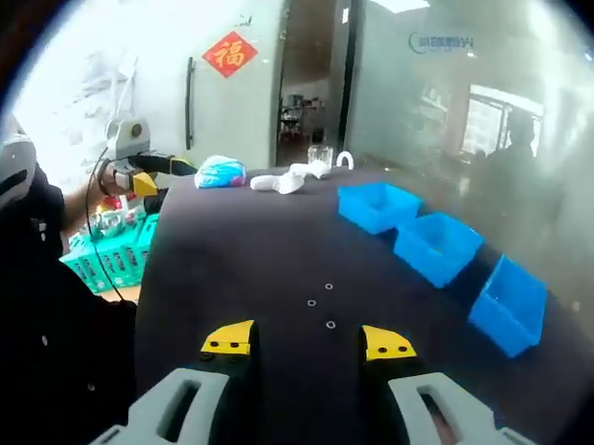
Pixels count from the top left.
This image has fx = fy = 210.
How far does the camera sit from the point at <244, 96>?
about 141.0 cm
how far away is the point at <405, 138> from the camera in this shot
about 57.6 cm
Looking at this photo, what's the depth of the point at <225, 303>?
about 22.5 cm
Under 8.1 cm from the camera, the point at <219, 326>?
no
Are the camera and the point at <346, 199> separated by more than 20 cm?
yes
